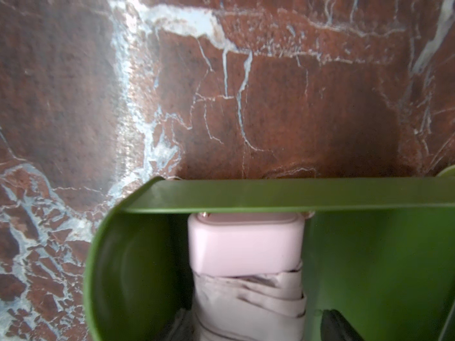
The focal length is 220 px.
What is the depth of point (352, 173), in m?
0.126
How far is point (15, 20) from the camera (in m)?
0.091
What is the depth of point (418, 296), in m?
0.149
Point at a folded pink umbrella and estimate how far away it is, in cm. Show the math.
Location: (248, 300)
Edges: (192, 300), (306, 299)
Size in the image = √((306 - 192)² + (300 - 299)²) = 114 px
True size ≈ 5.3 cm
Depth = focal length · true size / size in the image = 220 · 5.3 / 114 = 10.2 cm
